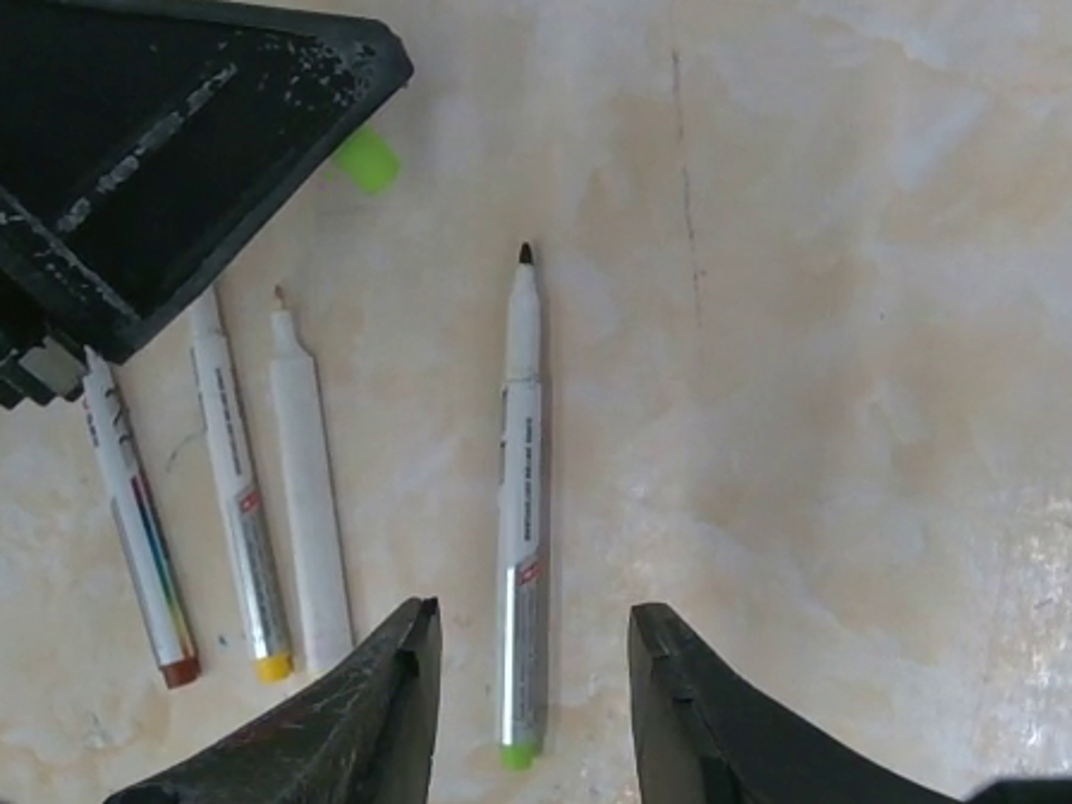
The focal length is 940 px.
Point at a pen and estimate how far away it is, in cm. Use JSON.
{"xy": [522, 575], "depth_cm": 24.7}
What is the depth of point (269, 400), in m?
0.268
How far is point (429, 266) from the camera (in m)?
0.250
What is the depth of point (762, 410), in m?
0.225
